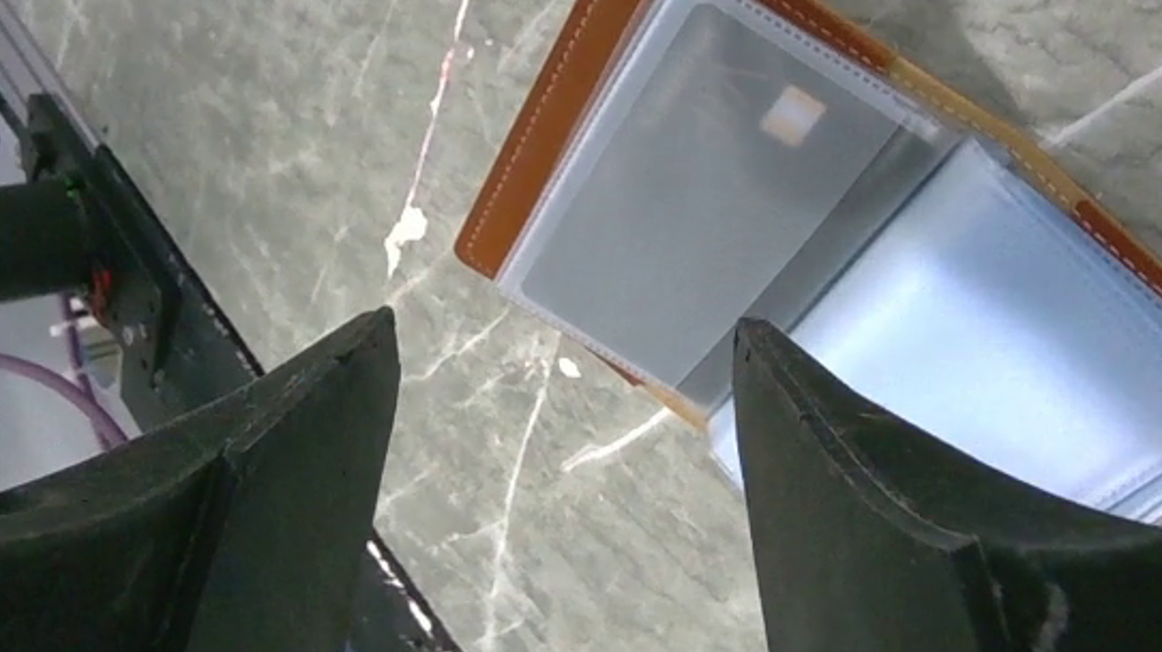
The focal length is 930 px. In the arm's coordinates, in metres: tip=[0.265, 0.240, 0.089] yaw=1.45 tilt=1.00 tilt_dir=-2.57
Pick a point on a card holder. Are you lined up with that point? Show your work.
Card holder: pixel (734, 149)
Going straight down, the gripper lands at: (780, 272)
Error right in the image ≈ -0.004 m
Error up in the image ≈ 0.026 m
Image right, in the arm's axes = (cos(yaw), sin(yaw)) = (cos(1.45), sin(1.45)) = (0.121, 0.993)
Image up, in the arm's axes = (-sin(yaw), cos(yaw)) = (-0.993, 0.121)
Move = error right × image right + error up × image up = -0.004 × (0.121, 0.993) + 0.026 × (-0.993, 0.121) = (-0.026, -0.001) m
Target = tip + move = (0.265, 0.240) + (-0.026, -0.001) = (0.239, 0.239) m
Length of the move = √((-0.026)² + (-0.001)²) = 0.026 m
Lined up (within 0.02 m)? 0.026 ≥ 0.02, so no
